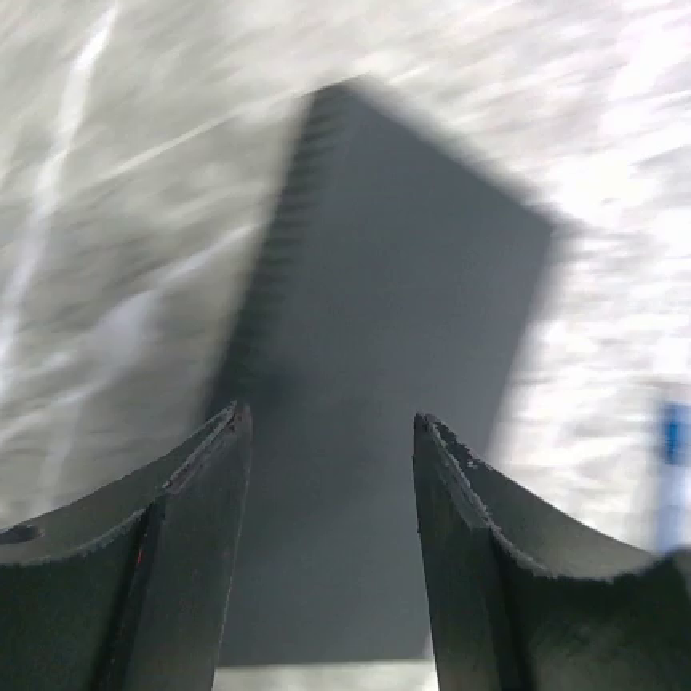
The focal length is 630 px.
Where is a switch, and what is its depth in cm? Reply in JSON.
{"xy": [399, 378], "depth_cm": 18.3}
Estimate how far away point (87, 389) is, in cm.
15.8
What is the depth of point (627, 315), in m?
0.286
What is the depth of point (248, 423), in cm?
15.1
